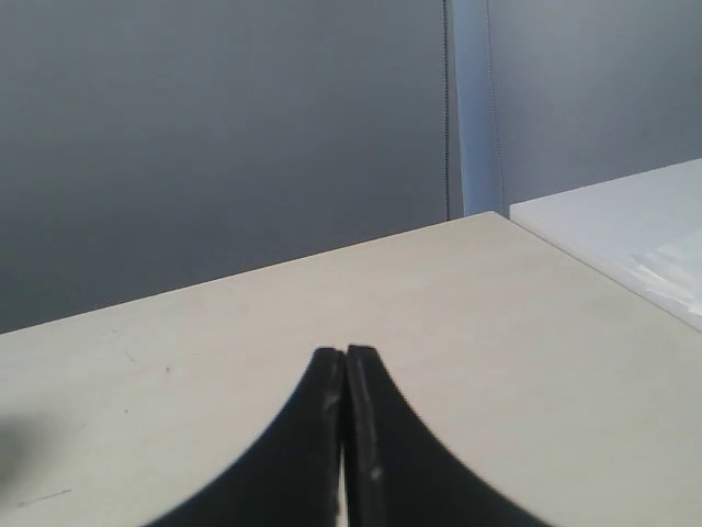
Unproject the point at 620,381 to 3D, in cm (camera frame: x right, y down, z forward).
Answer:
(20.1, 10.4, 40.5)

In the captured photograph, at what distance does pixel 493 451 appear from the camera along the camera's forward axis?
0.368 metres

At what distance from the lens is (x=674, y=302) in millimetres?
476

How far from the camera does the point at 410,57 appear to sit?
3.010 feet

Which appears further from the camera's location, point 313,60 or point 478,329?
point 313,60

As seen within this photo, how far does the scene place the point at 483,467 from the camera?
0.358 metres

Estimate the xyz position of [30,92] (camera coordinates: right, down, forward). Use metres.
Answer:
(-0.454, -0.212, 0.776)

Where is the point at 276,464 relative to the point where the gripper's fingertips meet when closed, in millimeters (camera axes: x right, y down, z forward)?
(-9, -2, -48)

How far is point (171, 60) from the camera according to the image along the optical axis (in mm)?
814

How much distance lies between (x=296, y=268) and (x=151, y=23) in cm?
43.2

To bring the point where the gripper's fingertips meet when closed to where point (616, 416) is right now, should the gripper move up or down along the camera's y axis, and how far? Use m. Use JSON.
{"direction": "down", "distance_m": 0.088}

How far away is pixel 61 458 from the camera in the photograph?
435 millimetres

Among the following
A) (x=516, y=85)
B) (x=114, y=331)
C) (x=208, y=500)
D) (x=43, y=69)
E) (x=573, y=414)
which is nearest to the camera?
(x=208, y=500)

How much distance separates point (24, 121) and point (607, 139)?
0.923 meters

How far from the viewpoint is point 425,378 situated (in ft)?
1.455

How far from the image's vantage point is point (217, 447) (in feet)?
1.362

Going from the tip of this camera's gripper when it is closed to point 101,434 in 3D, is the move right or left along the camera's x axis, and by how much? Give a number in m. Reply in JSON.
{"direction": "left", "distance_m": 0.205}

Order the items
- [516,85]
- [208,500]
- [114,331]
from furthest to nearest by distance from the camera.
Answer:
[516,85] → [114,331] → [208,500]

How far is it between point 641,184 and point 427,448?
724 mm

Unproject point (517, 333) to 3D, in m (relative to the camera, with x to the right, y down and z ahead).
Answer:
(0.147, 0.080, 0.475)

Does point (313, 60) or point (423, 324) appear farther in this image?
point (313, 60)

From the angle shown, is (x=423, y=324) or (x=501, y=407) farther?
(x=423, y=324)

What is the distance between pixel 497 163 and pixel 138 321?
0.659m

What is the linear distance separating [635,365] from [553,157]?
1.964 ft

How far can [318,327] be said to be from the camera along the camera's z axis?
1.756ft

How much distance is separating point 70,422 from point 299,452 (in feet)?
1.573

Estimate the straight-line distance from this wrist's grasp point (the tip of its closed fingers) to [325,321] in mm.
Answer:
429
